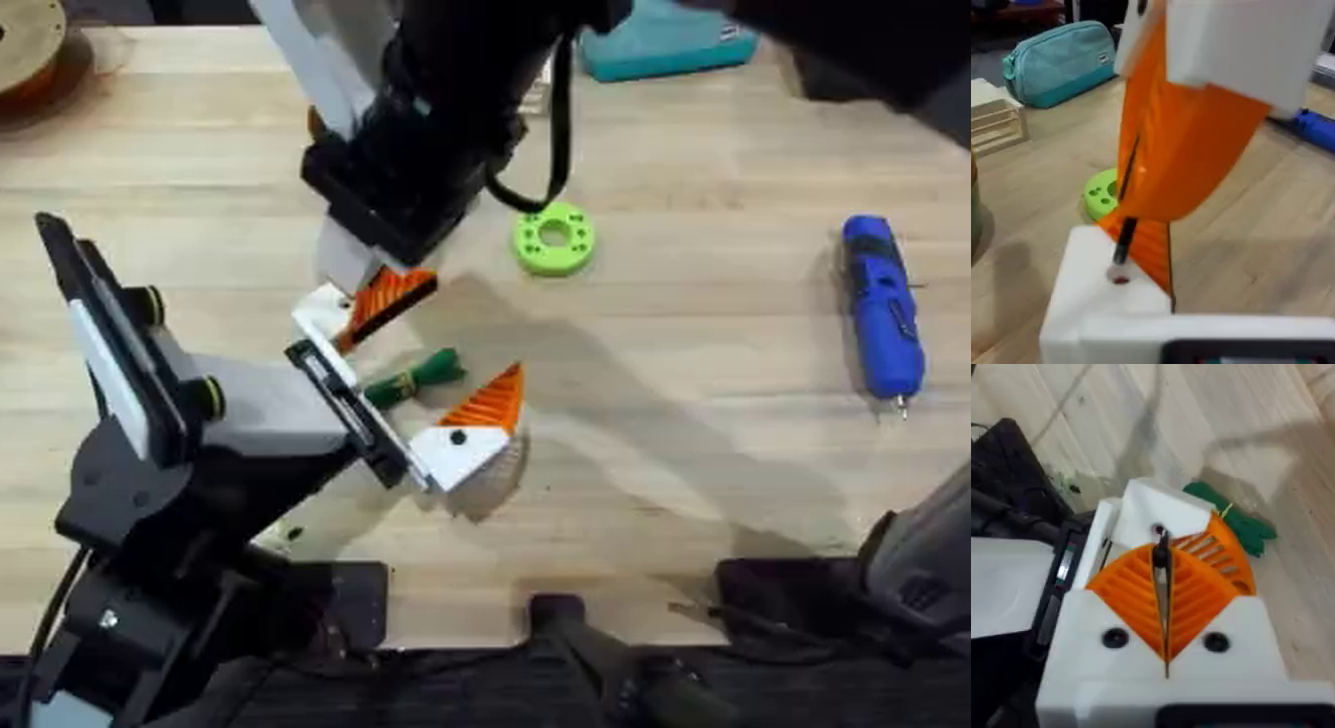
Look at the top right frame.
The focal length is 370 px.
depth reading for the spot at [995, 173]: 45.5 cm.
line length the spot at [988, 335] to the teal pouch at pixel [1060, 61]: 44.0 cm.
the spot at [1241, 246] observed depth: 38.9 cm.
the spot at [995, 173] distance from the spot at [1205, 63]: 42.7 cm.
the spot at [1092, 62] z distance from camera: 65.8 cm.
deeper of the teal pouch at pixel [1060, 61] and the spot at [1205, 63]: The teal pouch at pixel [1060, 61].
